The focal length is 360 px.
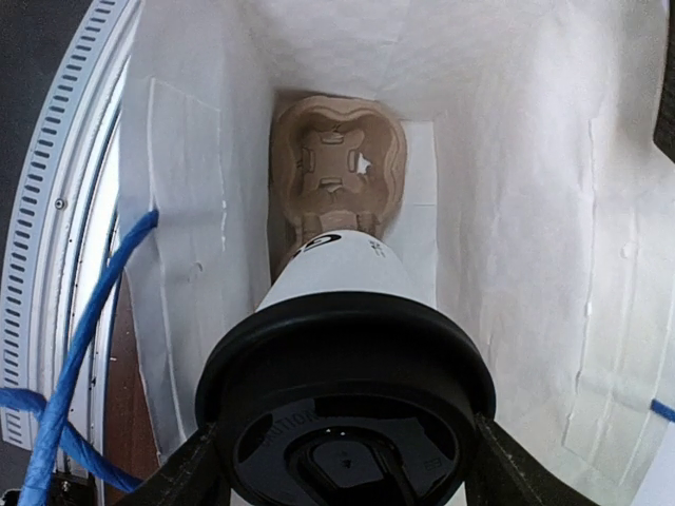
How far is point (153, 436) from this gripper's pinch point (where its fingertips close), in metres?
0.325

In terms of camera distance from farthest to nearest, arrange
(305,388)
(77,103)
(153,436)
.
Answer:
(153,436) > (77,103) > (305,388)

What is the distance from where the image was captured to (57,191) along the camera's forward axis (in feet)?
0.832

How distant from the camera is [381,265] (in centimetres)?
12.3

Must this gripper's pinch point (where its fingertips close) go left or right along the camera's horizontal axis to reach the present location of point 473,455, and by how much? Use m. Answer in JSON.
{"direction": "right", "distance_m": 0.032}

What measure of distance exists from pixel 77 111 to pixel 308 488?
13.84 inches

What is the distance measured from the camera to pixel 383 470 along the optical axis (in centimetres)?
8.0

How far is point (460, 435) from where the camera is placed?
2.96 inches

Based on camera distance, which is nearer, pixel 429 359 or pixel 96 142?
pixel 429 359

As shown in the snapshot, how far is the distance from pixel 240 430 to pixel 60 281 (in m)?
0.307

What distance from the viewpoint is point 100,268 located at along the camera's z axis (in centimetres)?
27.8

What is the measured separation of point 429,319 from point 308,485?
54mm

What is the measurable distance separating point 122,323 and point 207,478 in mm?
284

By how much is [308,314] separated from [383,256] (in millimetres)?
65

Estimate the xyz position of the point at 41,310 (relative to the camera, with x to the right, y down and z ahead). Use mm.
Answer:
(-288, 57, 255)

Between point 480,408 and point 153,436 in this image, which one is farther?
point 153,436

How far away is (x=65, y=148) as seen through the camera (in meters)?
0.253

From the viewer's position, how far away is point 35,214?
0.808ft

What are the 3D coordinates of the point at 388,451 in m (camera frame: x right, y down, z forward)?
(0.011, 0.049, 0.078)

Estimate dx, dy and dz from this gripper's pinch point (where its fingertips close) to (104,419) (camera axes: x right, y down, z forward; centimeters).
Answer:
(-24.8, 12.0, 19.3)

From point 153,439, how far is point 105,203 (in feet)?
0.800

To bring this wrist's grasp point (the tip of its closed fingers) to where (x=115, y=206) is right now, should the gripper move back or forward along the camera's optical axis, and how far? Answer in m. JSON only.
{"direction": "forward", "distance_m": 0.188}

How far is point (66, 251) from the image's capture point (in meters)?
0.263

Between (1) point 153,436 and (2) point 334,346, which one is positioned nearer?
(2) point 334,346

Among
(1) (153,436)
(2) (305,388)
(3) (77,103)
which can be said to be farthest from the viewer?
(1) (153,436)

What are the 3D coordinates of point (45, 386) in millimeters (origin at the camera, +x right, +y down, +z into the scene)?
(-302, 138, 258)

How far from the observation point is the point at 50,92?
23.8 centimetres
